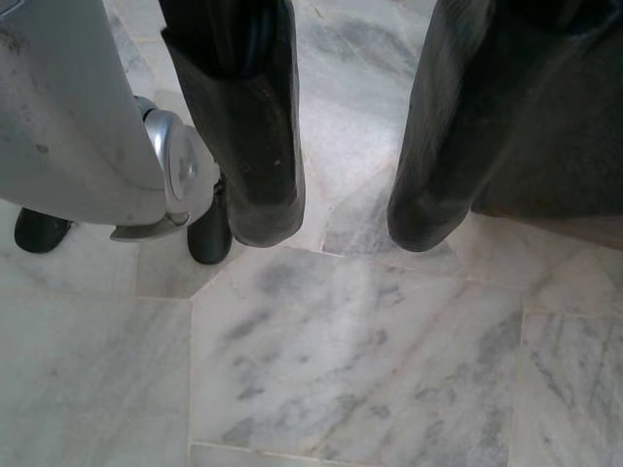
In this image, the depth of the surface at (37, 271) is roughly 57.3 cm.
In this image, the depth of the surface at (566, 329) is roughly 65.5 cm.
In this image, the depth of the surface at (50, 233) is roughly 55.9 cm.
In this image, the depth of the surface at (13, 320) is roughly 56.6 cm.
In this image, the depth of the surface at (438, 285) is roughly 63.6 cm.
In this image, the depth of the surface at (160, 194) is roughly 24.8 cm.
